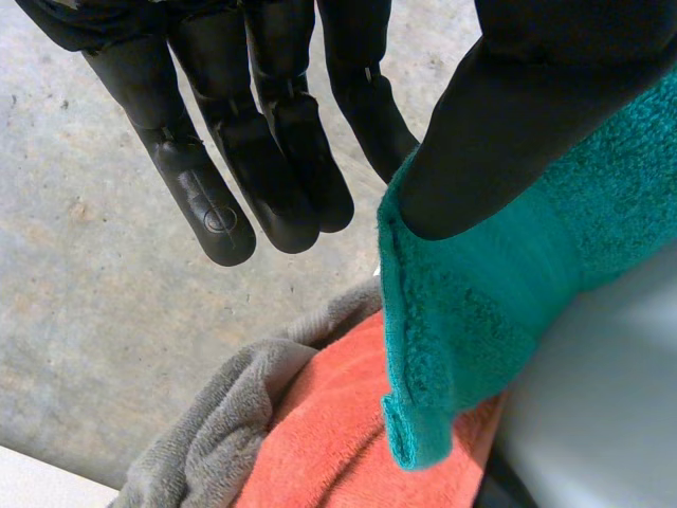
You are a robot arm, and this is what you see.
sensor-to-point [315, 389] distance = 299 mm
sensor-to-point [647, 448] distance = 169 mm
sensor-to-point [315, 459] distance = 232 mm
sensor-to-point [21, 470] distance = 524 mm
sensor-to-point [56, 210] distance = 551 mm
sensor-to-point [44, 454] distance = 559 mm
